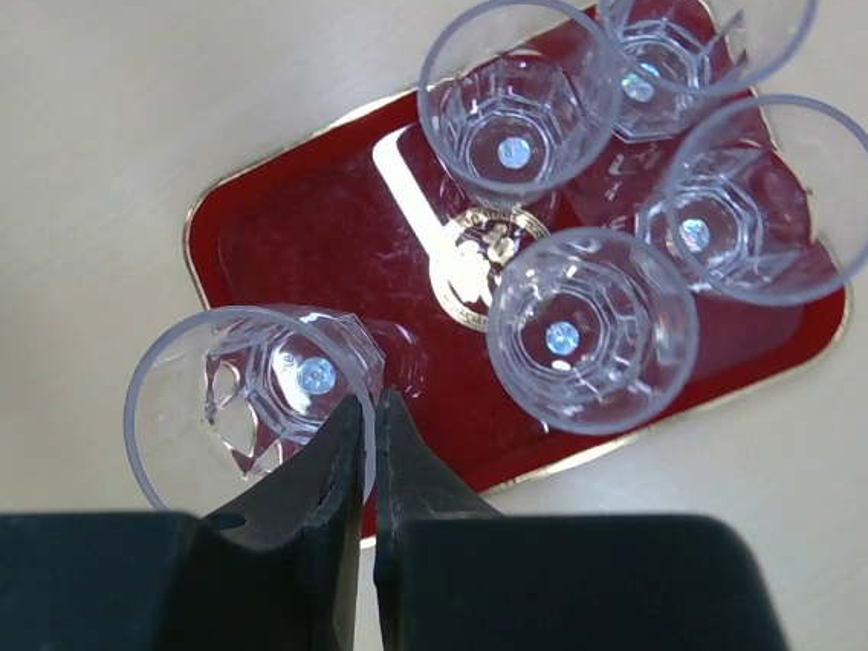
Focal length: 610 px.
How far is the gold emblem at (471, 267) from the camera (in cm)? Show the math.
Real size ≈ 5.0 cm
Opposite edges: (444, 309), (509, 211)
Size in pixels = √((509 − 444)² + (309 − 211)²) = 118 px
Depth = focal length × real size / size in pixels = 610 × 5.0 / 118 = 25.8 cm
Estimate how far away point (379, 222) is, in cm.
26.5
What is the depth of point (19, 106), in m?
0.297
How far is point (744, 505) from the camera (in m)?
0.245
